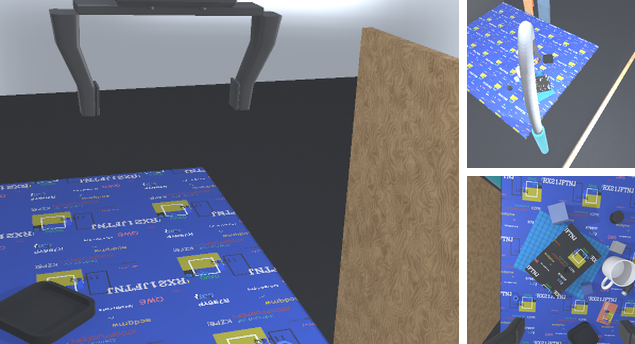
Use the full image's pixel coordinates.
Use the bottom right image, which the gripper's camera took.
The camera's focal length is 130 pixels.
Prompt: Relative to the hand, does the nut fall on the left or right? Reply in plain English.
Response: Left, judging by the image.

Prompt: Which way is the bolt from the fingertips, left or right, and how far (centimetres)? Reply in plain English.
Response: 0.4 centimeters left, approximately.

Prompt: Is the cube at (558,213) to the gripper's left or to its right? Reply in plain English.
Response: Left!

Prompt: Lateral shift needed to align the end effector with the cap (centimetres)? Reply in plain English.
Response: 15.3 centimeters right, roughly.

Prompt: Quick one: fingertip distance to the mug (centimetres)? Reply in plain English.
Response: My estimate: 37.3 centimeters.

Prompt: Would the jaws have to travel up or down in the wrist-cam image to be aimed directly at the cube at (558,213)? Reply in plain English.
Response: It's up.

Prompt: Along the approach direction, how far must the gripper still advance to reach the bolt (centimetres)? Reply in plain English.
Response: 29.1 centimeters from the fingertips.

